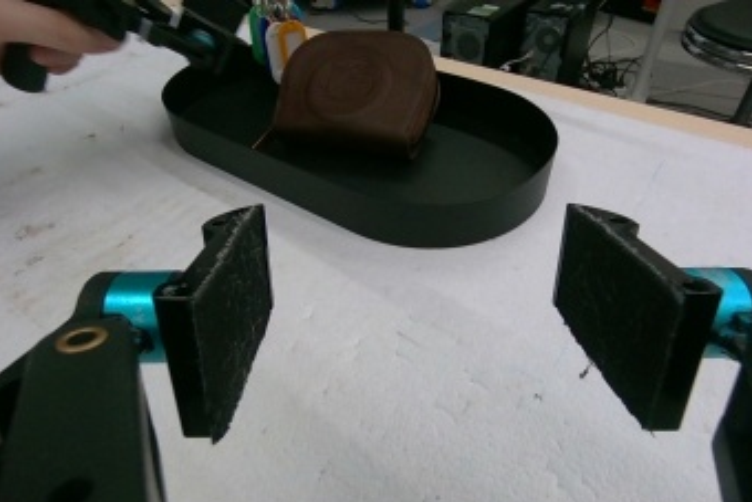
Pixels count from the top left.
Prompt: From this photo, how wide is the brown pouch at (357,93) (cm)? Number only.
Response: 10.9

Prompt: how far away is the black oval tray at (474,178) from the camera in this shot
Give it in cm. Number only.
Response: 30.7

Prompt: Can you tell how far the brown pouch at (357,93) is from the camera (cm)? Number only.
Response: 31.4

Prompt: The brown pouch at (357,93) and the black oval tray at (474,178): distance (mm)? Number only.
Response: 94

